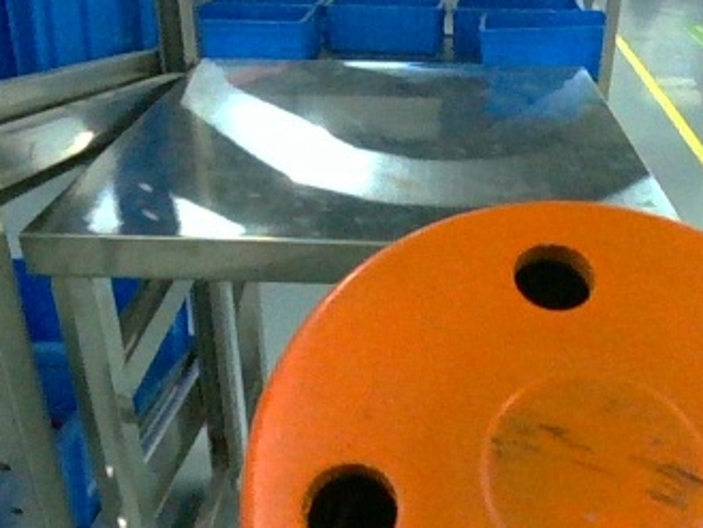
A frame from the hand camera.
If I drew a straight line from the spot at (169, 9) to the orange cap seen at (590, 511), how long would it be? The 3D distance between the spot at (169, 9) and the orange cap seen at (590, 511) comes to 1199 millimeters.
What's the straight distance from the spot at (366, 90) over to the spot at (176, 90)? Going straight from the spot at (366, 90) to the spot at (176, 90) covers 238 millimeters.
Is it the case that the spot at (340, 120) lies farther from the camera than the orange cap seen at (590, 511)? Yes.
